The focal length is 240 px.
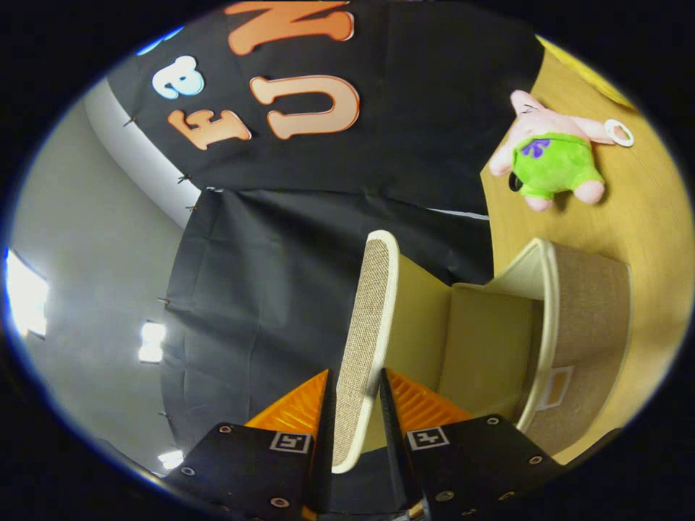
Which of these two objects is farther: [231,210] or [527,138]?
[231,210]

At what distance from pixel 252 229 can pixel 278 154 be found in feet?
1.311

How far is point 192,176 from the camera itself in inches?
37.92

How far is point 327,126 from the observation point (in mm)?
633

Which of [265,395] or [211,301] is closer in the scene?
[265,395]

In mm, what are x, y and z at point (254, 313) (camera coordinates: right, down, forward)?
(-380, 245, 893)

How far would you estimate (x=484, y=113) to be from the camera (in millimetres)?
444

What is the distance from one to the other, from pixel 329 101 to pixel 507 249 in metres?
0.641

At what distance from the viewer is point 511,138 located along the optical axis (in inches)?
10.17

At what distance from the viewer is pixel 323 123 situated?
62.1cm

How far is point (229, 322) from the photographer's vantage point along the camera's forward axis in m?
0.897

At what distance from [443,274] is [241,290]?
82.1 centimetres

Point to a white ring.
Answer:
(619, 132)

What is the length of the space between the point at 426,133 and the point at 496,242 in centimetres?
41.9

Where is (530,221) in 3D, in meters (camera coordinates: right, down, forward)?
(0.367, -0.097, 0.369)

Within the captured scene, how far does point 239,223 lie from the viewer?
104.3cm

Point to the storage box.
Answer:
(590, 325)

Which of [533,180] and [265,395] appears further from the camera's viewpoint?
[265,395]

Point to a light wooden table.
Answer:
(651, 217)

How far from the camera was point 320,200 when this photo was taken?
3.152ft
